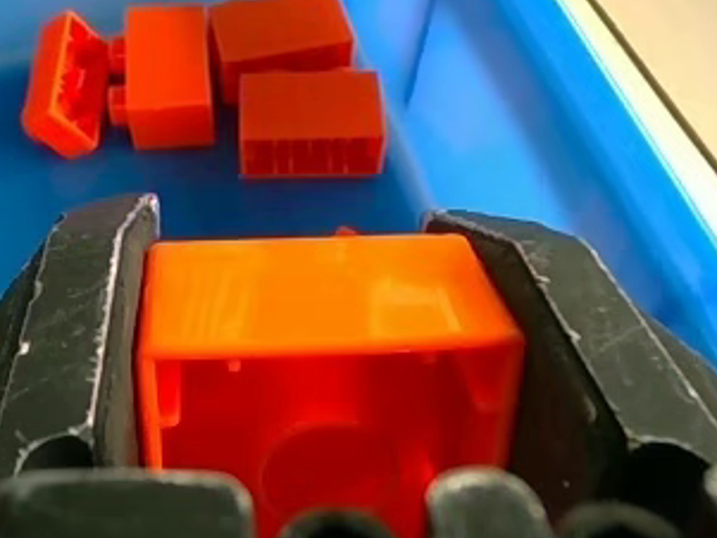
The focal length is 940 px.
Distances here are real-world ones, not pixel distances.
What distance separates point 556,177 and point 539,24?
0.086ft

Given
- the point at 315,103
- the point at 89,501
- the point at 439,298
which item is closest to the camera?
the point at 89,501

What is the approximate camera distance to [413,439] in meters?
0.092

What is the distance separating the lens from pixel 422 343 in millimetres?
82

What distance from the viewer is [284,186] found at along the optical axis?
21.1cm

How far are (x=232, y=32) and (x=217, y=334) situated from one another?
14.8 cm

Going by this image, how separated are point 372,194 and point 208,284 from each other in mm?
126

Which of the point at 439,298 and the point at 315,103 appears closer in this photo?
the point at 439,298

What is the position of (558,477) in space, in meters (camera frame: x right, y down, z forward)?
(0.015, 0.015, 0.074)

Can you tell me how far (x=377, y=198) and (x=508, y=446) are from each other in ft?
0.426

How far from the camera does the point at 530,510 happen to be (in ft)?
0.214

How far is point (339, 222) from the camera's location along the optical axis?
207 millimetres

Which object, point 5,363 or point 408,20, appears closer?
point 5,363

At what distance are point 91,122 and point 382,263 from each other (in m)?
0.135

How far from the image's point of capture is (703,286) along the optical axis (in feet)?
0.438

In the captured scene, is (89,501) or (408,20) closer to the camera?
(89,501)

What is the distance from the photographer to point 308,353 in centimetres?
8.2

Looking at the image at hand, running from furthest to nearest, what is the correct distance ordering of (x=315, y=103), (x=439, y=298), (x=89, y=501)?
(x=315, y=103)
(x=439, y=298)
(x=89, y=501)

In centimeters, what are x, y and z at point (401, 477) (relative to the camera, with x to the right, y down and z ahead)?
(0.4, 2.0, 9.4)

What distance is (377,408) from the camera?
89 millimetres

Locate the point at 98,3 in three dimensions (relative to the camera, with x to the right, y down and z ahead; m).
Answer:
(-0.064, -0.066, 0.223)

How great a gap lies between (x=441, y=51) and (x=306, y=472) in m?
0.125

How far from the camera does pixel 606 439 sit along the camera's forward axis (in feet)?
0.223
